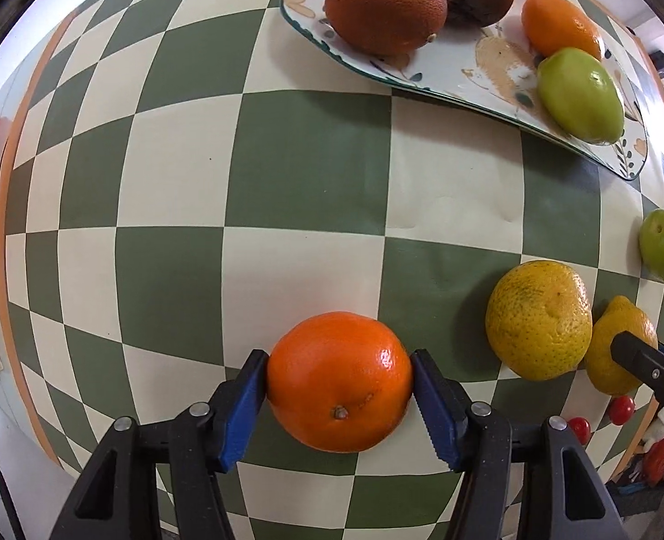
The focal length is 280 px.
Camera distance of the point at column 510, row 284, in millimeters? 106 millimeters
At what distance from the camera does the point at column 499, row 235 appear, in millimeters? 128 millimeters
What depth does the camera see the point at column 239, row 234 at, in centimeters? 13.2 centimeters
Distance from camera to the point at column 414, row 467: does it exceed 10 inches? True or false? false
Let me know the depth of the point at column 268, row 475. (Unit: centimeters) 14.6 centimeters
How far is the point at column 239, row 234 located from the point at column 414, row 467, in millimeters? 177 millimeters
